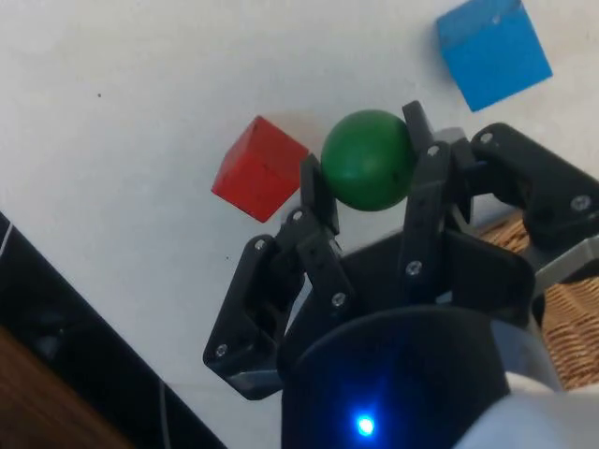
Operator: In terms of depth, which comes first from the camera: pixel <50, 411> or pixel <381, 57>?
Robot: Looks like pixel <381, 57>.
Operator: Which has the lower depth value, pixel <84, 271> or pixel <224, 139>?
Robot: Should be pixel <224, 139>.
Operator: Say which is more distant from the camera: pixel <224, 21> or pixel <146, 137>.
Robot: Pixel <146, 137> is the farther one.
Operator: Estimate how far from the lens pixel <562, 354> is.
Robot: Approximately 51.4cm.
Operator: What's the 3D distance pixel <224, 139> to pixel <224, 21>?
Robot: 9.4cm
